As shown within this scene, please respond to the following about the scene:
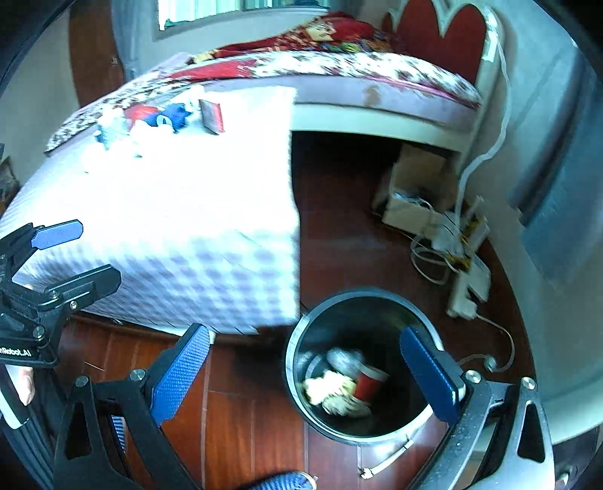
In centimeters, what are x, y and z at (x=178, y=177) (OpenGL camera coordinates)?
(-13.3, 8.8, -20.9)

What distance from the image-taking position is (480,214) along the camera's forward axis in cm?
70.1

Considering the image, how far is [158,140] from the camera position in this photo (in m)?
0.280

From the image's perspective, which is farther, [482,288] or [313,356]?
[482,288]

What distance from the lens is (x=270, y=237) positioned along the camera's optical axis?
0.607 feet

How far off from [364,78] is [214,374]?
2.995 feet

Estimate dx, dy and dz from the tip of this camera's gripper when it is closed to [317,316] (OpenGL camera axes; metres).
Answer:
(0.018, -0.047, -0.210)

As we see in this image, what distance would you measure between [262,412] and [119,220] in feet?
1.563

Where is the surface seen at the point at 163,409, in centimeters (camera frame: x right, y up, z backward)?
(-5.0, -5.3, -5.8)

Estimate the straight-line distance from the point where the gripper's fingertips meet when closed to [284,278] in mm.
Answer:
107

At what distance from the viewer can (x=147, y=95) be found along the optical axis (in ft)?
1.596

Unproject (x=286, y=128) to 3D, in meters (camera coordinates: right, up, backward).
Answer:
(-0.029, 0.217, -0.338)

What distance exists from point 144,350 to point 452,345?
865 millimetres

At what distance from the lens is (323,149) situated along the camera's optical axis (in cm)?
109.3

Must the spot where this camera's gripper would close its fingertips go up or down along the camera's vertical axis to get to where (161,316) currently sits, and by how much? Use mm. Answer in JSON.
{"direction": "down", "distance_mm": 60}

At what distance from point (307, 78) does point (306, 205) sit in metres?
0.458

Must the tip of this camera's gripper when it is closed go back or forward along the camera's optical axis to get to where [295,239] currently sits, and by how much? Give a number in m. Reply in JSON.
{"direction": "forward", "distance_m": 0.061}

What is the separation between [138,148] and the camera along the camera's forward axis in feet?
0.855

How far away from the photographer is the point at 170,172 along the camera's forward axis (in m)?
0.218

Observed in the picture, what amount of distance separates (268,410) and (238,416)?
72 mm

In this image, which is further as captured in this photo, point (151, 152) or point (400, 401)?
point (400, 401)

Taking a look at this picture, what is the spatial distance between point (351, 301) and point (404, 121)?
65.5 cm

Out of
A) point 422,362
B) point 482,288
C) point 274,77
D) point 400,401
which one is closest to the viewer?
point 422,362

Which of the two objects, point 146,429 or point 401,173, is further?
point 401,173

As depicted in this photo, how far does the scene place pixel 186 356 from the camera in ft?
0.274

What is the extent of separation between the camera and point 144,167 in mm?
238

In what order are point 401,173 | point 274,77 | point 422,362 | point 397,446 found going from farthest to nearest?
1. point 401,173
2. point 274,77
3. point 397,446
4. point 422,362
